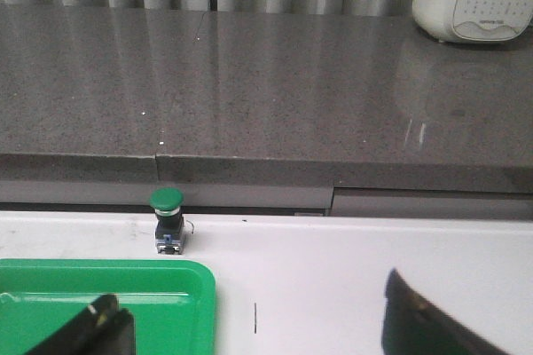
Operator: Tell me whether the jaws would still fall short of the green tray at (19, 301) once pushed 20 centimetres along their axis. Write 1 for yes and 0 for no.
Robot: 1
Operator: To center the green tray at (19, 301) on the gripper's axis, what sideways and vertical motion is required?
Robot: Left by 24.6 centimetres, then down by 19.2 centimetres.
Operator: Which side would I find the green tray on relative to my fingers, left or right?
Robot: Left.
